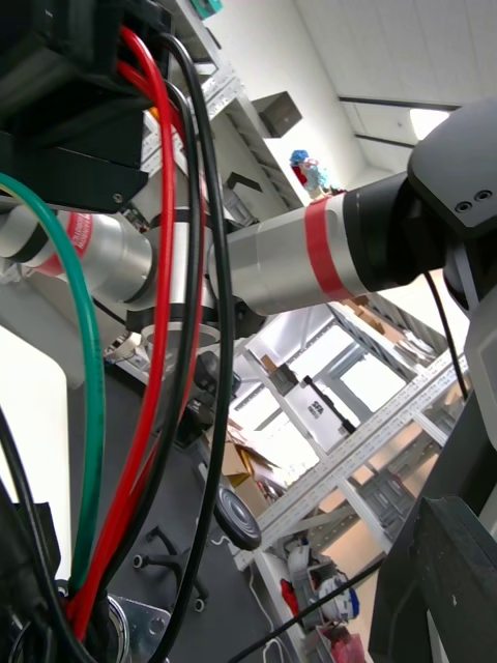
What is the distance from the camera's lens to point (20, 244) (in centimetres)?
29.8

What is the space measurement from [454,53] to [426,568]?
8.697ft

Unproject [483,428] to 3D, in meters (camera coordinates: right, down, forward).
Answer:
(0.109, 0.045, 0.185)

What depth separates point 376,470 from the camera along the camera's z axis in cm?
251.5

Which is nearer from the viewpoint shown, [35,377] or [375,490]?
[35,377]

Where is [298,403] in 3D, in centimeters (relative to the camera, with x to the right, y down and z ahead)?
(40.6, 55.8, 308.1)

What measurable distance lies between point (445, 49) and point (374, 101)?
740 mm

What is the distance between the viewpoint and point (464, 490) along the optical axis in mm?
175

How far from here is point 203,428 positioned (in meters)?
2.77

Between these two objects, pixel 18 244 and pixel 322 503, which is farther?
pixel 322 503

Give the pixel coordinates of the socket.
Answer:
[124, 622]

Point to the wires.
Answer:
(163, 311)

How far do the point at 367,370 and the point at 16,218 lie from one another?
11.081 ft

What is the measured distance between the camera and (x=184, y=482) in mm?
2460

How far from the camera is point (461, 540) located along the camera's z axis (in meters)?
0.09

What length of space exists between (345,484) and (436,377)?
2.596 feet

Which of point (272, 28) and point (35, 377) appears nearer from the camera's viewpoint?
point (35, 377)

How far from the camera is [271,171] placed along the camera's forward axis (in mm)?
2804

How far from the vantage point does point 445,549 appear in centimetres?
9.2
